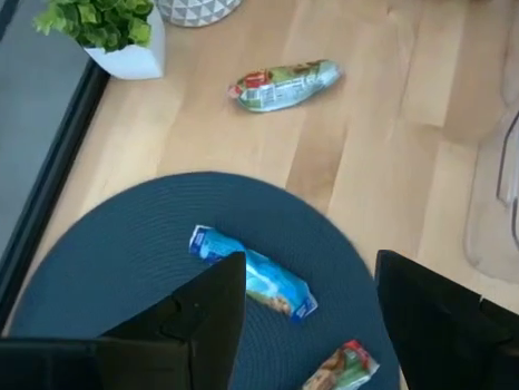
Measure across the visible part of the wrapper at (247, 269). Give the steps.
Physical size ≈ 13.0 cm
Endpoints: (192, 235), (312, 310)
Size in pixels = sqrt((312 - 192)^2 + (310 - 235)^2) = 142 px
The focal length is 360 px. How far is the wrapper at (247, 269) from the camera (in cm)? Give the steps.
Depth = focal length * physical size / size in pixels = 360 * 13.0 / 142 = 33.0 cm
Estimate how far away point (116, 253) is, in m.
0.371
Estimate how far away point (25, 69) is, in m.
1.552
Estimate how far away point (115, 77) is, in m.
0.430
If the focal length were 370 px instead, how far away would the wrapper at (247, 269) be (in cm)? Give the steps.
Depth = focal length * physical size / size in pixels = 370 * 13.0 / 142 = 33.9 cm
